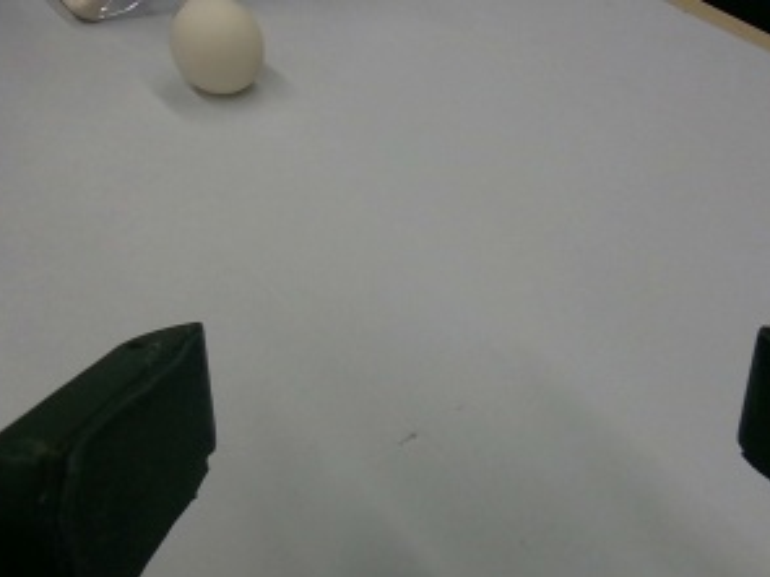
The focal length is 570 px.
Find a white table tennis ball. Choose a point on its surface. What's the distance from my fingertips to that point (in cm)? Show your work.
Where the fingertips would meet: pixel (473, 344), depth: about 11.2 cm
White table tennis ball: pixel (217, 42), depth: about 23.4 cm
Forward = object depth - fingertip depth = 23.4 - 11.2 = 12.2 cm
Right of the fingertips: about -9.7 cm
Down from the fingertips: about -11.8 cm
Straight-line distance = sqrt(forward^2 + right^2 + down^2) = sqrt(12.2^2 + (-9.7)^2 + (-11.8)^2) = 19.5 cm
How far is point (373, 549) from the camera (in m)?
0.145
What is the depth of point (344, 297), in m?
0.195
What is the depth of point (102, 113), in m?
0.238
